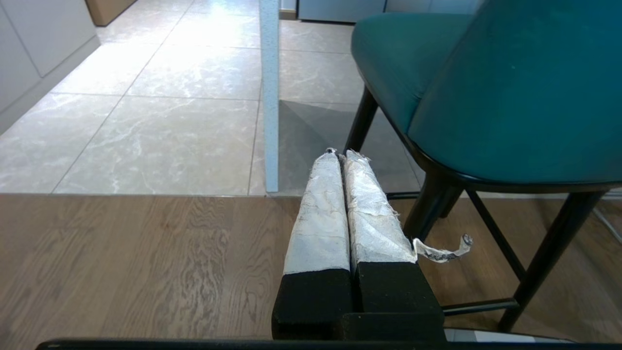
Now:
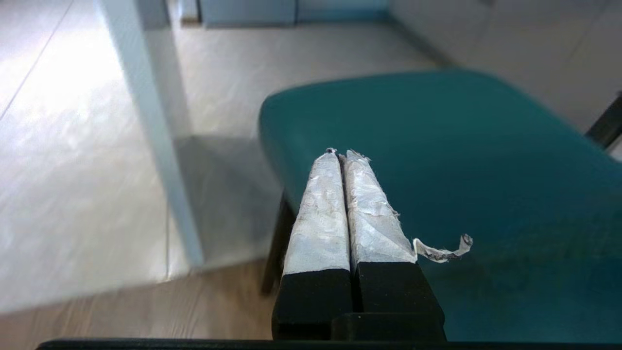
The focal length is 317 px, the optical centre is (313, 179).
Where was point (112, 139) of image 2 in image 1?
[217, 95]
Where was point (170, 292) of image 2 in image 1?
[249, 206]
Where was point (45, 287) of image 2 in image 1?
[161, 183]
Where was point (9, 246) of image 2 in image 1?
[140, 153]
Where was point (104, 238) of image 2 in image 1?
[204, 161]
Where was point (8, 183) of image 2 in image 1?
[143, 114]
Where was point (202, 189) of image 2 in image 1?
[282, 140]
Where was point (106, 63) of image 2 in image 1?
[218, 41]
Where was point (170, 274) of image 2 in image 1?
[250, 193]
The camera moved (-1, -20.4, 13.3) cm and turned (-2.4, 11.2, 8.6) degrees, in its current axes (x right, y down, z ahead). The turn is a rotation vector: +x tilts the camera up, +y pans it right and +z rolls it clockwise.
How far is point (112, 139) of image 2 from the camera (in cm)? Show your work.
Match in image 1: (217, 95)
Lens distortion: small
With the camera's turn undone = (217, 95) rotated by (2.4, -11.2, -8.6) degrees = (128, 94)
Shift in y = 94 - 139 = -45 px
Pixels from centre = 94 - 179 = -85 px
Depth = (focal length * move down - pixels from centre * move ahead) / shift = (317 * (-20.4) - (-85) * 13.3) / (-45) = (-6466.8 - (-1130.5)) / (-45) = -5336.3 / (-45) = 118.6 cm
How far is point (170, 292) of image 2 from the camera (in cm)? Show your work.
Match in image 1: (249, 206)
Lens distortion: small
With the camera's turn undone = (249, 206) rotated by (2.4, -11.2, -8.6) degrees = (186, 209)
Shift in y = 209 - 292 = -83 px
Pixels from centre = 209 - 179 = 30 px
Depth = (focal length * move down - pixels from centre * move ahead) / shift = (317 * (-20.4) - 30 * 13.3) / (-83) = (-6466.8 - 399) / (-83) = -6865.8 / (-83) = 82.7 cm
